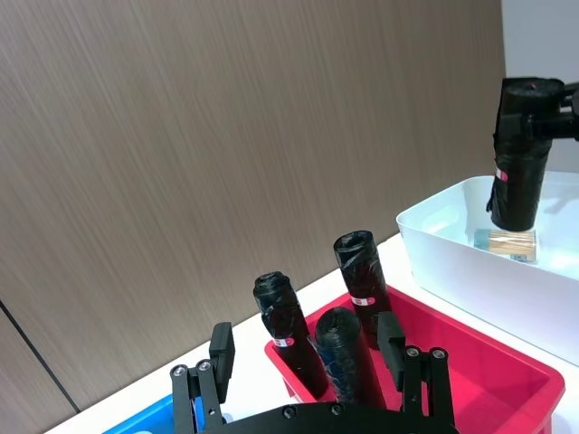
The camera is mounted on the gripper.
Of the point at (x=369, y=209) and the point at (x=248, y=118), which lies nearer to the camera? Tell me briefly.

The point at (x=248, y=118) is nearer.

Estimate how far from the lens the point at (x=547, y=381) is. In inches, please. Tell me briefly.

About 11.0 inches from the camera.

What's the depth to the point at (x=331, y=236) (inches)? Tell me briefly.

Its depth is about 26.0 inches.

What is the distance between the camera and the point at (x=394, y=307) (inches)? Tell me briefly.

Approximately 17.7 inches.

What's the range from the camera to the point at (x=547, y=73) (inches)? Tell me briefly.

It's roughly 28.4 inches from the lens.

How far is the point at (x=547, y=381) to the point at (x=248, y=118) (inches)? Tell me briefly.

Looks like 18.7 inches.

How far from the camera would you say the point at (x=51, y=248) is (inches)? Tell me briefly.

I'd estimate 18.2 inches.

